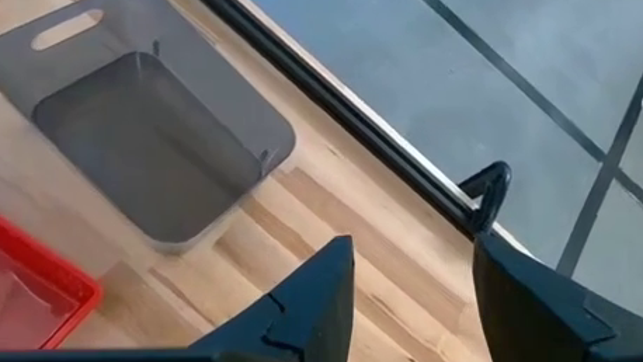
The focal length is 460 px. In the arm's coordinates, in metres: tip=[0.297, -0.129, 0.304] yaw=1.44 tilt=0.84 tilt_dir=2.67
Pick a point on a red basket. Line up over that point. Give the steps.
Red basket: at (7, 296)
Going straight down, the gripper lands at: (255, 342)
Error right in the picture: about -0.181 m
Error up in the picture: about 0.026 m
Picture right, in the arm's axes = (cos(yaw), sin(yaw)) = (cos(1.44), sin(1.44)) = (0.130, 0.991)
Picture up, in the arm's axes = (-sin(yaw), cos(yaw)) = (-0.991, 0.130)
Move = error right * picture right + error up * picture up = -0.181 * (0.130, 0.991) + 0.026 * (-0.991, 0.130) = (-0.049, -0.176) m
Goal = tip + move = (0.297, -0.129) + (-0.049, -0.176) = (0.248, -0.305) m
Length of the move = sqrt((-0.049)^2 + (-0.176)^2) = 0.183 m
Lined up before moving (within 0.02 m)? 0.183 >= 0.02, so no
